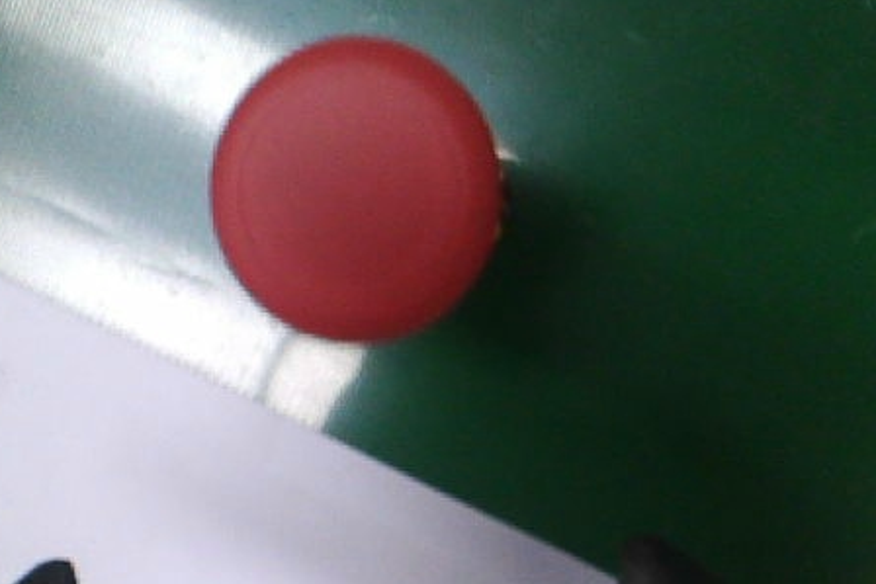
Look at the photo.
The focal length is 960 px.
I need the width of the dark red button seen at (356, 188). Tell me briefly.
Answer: About 32 mm, judging by the image.
